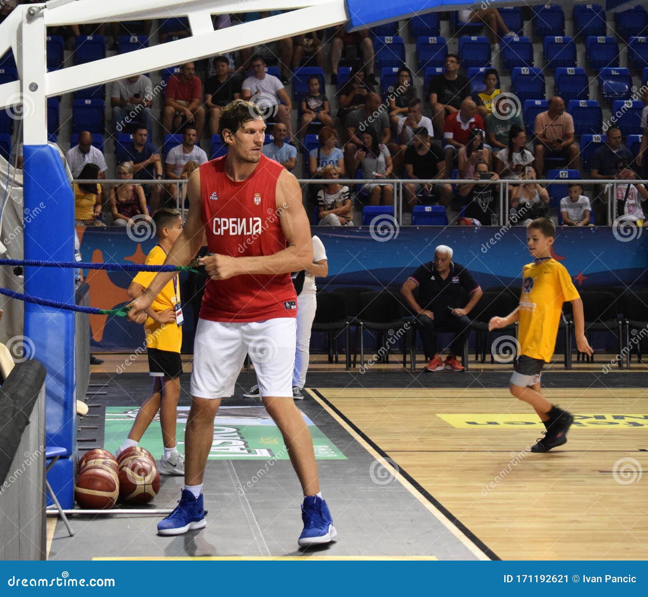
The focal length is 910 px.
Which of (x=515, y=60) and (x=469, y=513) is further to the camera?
(x=515, y=60)

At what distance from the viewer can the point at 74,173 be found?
13.1 meters

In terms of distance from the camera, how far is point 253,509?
17.0 feet

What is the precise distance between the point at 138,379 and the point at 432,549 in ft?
24.1

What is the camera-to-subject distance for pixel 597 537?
15.1 ft

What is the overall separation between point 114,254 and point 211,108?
2910 millimetres

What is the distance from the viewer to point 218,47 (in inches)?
205

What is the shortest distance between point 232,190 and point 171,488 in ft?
7.16

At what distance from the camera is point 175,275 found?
5.56m

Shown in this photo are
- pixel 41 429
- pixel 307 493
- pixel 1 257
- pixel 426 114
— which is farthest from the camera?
pixel 426 114

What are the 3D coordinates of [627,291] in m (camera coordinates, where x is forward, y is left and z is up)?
(13.27, -4.42, 0.10)

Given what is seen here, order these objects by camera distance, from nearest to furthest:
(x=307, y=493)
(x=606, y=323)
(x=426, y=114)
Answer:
(x=307, y=493)
(x=606, y=323)
(x=426, y=114)

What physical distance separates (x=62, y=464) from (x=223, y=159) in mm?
1912

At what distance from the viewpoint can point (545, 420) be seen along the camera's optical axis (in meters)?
7.00

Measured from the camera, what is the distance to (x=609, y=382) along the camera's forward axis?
11.2 metres

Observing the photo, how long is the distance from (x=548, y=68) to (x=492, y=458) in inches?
444

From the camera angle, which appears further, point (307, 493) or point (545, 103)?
point (545, 103)

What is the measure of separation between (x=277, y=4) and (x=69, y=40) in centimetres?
1076

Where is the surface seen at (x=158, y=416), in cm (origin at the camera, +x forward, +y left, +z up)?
(847, 154, -110)

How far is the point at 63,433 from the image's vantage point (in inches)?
199

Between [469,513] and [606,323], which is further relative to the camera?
[606,323]

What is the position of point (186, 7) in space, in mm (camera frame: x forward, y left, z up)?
(5320, 805, 1698)

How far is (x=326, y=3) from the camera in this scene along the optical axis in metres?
5.41
